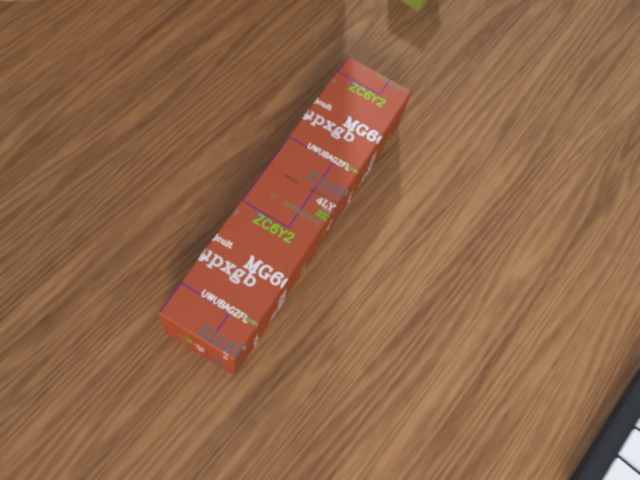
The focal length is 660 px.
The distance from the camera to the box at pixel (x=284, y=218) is 34 centimeters.
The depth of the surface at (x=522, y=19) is 47 centimeters.
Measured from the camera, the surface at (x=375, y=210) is 39 centimeters away.
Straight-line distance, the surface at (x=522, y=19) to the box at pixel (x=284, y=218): 25 centimeters.
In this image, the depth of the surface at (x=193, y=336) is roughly 32 centimeters.
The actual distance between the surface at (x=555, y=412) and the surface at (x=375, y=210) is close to 15 centimeters.
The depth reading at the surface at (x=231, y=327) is 32 centimeters.
